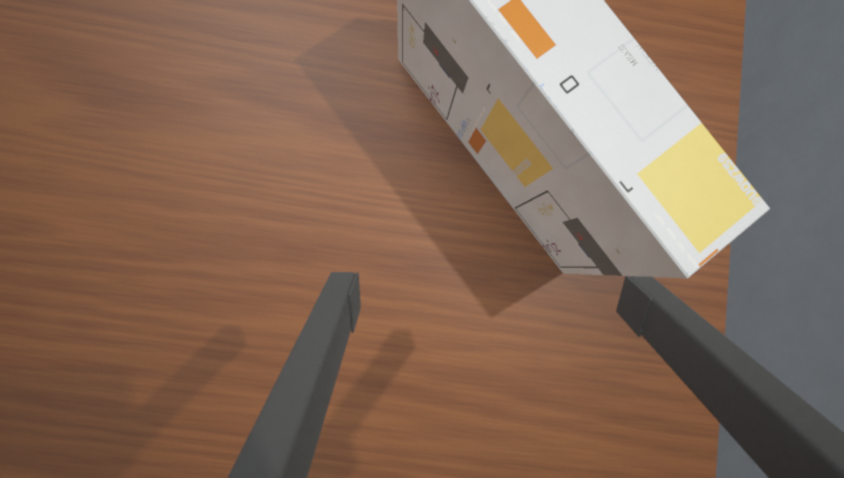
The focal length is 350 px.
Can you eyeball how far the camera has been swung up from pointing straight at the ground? Approx. 6°.
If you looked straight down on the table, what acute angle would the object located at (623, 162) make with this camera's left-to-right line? Approx. 53°.
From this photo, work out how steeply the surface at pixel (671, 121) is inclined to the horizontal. Approx. 0°.
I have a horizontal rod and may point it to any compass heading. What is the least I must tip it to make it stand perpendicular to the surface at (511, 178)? Approx. 0°.
